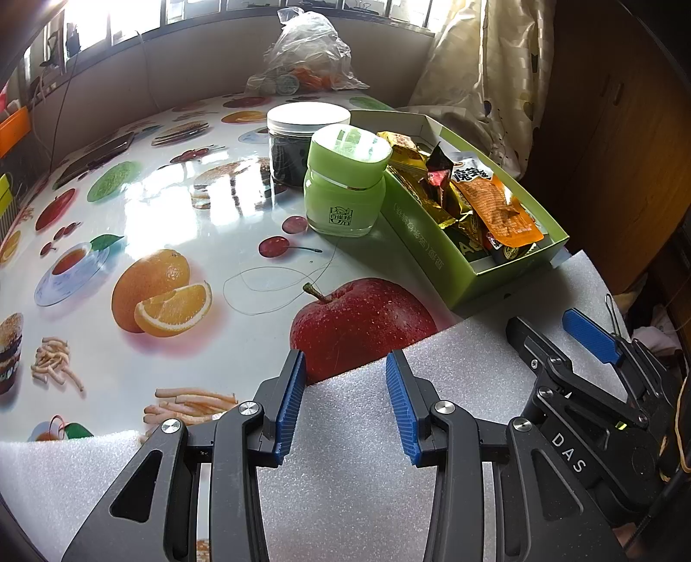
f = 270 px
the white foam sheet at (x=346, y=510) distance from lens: 8 centimetres
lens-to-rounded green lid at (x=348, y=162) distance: 13 centimetres
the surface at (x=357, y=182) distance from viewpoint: 14 centimetres
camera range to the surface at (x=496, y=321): 15 centimetres
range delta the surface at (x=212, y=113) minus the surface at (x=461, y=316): 18 centimetres
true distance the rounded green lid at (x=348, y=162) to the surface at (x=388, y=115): 21 centimetres
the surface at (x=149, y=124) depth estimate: 33 centimetres
